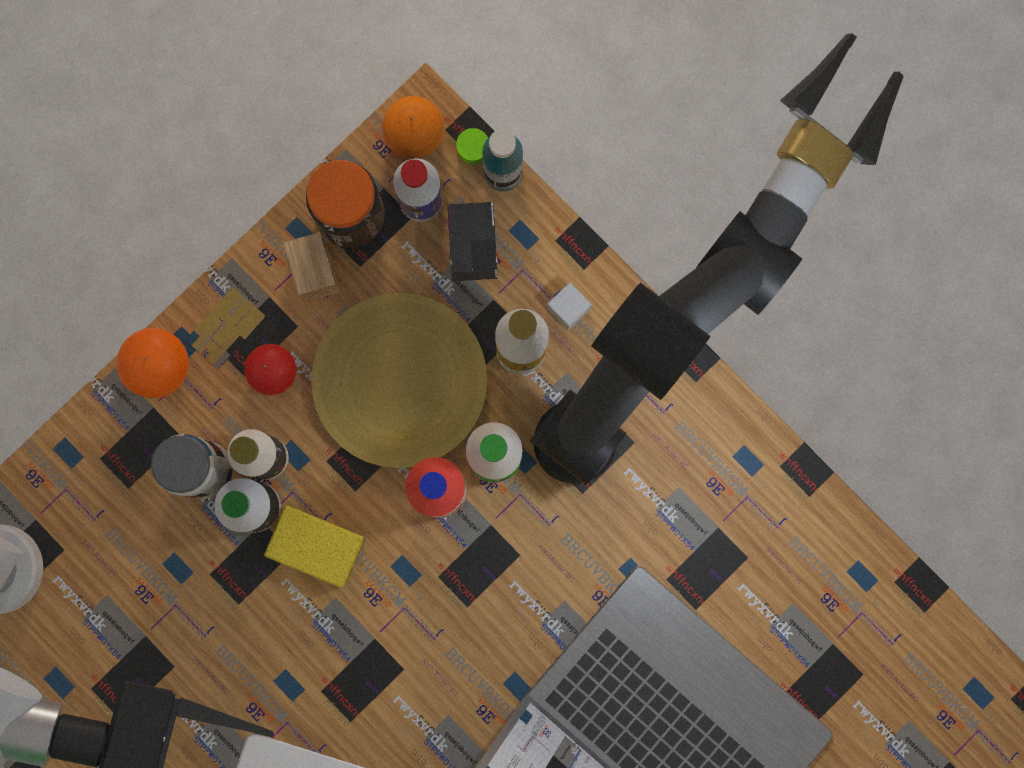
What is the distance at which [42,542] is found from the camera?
185.6cm

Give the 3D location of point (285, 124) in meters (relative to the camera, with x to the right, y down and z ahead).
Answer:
(-0.398, -0.456, 2.731)

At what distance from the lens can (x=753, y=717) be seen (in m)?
1.82

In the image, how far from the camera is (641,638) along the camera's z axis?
1.83 meters

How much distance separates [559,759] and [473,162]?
716 millimetres

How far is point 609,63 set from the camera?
2743mm

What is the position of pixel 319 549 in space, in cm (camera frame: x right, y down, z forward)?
(-22.5, 19.4, 181.7)

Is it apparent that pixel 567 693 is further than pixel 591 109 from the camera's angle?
No

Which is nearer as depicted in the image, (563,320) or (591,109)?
(563,320)

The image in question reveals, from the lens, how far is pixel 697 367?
6.161 feet

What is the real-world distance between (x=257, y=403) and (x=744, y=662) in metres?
0.66

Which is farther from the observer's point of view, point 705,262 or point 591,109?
point 591,109

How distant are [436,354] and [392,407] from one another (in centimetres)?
8.3

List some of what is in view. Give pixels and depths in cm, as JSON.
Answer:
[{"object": "sponge", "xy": [314, 546], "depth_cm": 181.7}, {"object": "block", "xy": [311, 267], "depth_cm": 183.2}]

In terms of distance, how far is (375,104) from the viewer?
8.974 feet

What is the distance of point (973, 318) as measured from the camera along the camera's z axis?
8.857ft

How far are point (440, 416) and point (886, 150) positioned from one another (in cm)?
122.5

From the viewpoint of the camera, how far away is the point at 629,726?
182.4 centimetres
